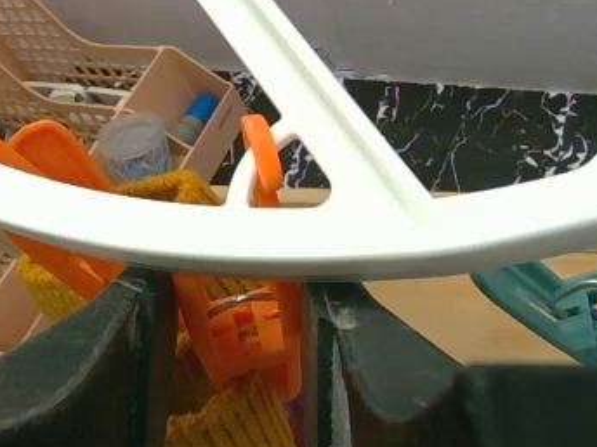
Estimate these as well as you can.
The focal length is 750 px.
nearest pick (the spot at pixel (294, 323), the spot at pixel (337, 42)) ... The spot at pixel (294, 323).
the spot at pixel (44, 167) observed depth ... 15.7 centimeters.
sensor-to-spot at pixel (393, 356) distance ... 8.7 centimeters.
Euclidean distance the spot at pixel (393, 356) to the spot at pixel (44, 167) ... 9.9 centimeters.
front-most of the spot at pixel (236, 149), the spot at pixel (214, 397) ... The spot at pixel (214, 397).
